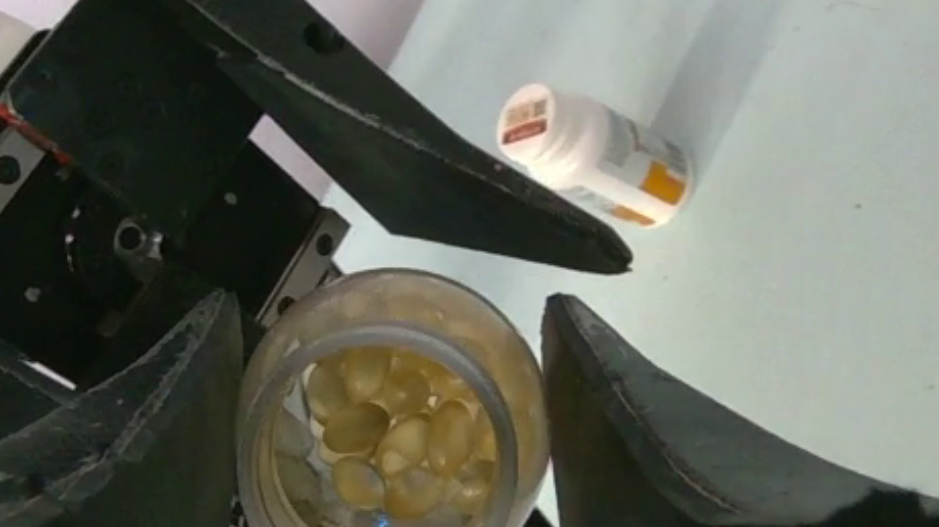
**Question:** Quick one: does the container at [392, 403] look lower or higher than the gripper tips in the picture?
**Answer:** lower

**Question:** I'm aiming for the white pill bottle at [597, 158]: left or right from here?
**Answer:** right

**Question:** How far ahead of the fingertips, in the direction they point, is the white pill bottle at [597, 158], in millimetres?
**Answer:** 212 millimetres

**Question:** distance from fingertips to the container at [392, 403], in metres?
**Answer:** 0.022 metres

